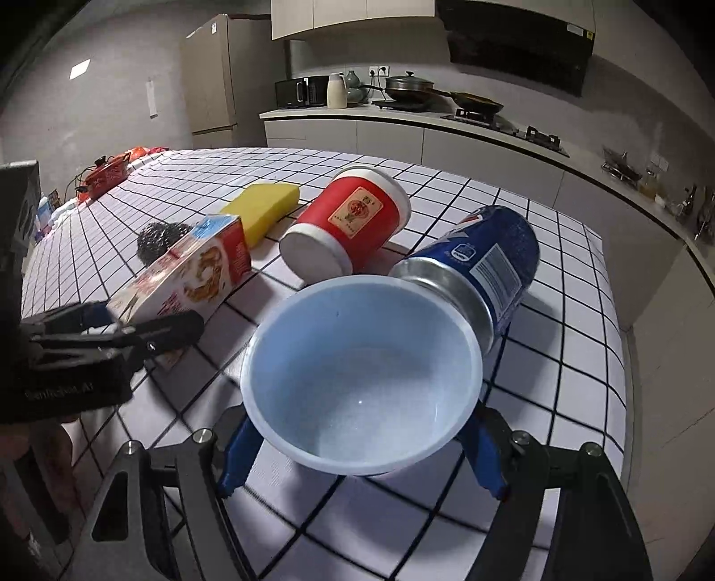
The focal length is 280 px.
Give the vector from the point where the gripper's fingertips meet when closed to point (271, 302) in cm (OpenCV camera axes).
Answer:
(-6.3, -4.1, 5.5)

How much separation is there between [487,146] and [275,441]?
4.861 ft

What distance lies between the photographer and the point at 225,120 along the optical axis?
1.57m

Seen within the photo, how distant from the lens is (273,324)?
4.19 inches

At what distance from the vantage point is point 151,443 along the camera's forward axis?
110 mm

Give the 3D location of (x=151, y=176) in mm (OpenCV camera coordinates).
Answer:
(-550, -349, 505)

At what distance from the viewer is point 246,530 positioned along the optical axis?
0.09 metres

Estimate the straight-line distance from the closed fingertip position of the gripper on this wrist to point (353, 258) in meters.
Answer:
0.08

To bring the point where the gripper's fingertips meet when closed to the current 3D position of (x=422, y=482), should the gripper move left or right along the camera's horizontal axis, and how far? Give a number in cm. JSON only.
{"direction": "right", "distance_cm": 2.8}

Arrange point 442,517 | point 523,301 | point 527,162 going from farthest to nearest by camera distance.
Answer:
point 527,162 → point 523,301 → point 442,517

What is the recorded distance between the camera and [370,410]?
0.376 feet

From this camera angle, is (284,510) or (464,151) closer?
(284,510)

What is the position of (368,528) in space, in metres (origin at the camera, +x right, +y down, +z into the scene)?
(0.003, 0.096, 0.092)

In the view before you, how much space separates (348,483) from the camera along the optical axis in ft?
0.35

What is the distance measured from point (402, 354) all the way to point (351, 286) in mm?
39

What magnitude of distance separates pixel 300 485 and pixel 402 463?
0.07 m

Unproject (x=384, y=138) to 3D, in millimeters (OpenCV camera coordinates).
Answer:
(144, -982, 1366)

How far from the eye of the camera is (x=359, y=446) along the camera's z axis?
0.10 m

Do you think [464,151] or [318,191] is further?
[464,151]

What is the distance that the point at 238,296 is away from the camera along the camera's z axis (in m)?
0.19

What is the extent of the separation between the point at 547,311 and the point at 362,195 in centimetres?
16.3

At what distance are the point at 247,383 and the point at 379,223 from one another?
0.435 ft

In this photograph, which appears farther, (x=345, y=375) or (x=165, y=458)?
(x=345, y=375)

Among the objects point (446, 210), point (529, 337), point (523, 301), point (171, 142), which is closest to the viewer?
point (529, 337)

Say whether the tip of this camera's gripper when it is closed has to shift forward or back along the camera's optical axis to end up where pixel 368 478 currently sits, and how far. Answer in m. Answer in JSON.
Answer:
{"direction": "back", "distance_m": 0.021}

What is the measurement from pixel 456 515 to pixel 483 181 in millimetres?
1501

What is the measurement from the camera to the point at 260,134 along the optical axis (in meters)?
1.85
